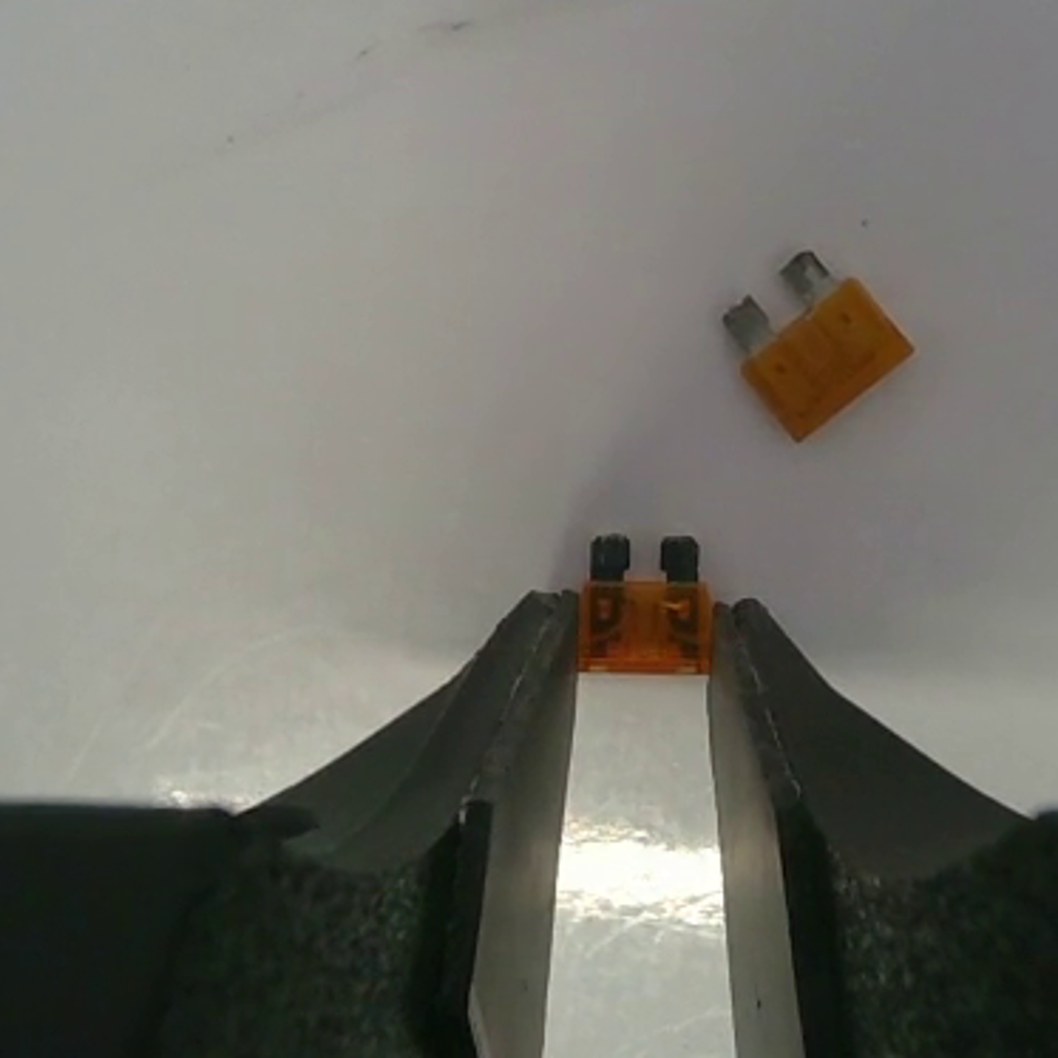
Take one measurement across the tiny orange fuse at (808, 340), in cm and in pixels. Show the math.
Real span ~ 1.8 cm
Endpoints: (753, 385), (866, 295)
Apparent span = sqrt((866 - 753)**2 + (385 - 295)**2) = 144 px
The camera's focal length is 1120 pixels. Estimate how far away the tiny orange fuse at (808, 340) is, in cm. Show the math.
Depth = focal length * real span / apparent span = 1120 * 1.8 / 144 = 14.0 cm
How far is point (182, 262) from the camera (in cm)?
14.0
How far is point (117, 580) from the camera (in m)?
0.15
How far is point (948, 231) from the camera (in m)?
0.14
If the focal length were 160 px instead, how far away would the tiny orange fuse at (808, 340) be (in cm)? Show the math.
Depth = focal length * real span / apparent span = 160 * 1.8 / 144 = 2.0 cm
